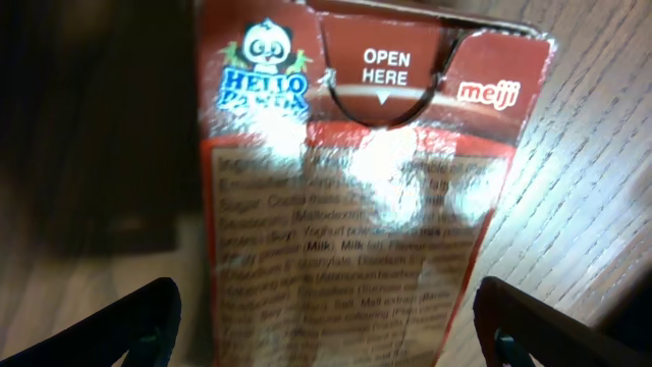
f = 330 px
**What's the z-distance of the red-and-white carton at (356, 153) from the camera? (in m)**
0.055 m

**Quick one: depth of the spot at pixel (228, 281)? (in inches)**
2.2 in

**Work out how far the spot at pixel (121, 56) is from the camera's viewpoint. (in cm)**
8.9 cm

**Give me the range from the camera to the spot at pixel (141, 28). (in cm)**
8.6 cm

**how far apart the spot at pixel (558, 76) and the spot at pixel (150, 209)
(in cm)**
13.4 cm

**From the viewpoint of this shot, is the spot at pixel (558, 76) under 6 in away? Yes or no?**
yes

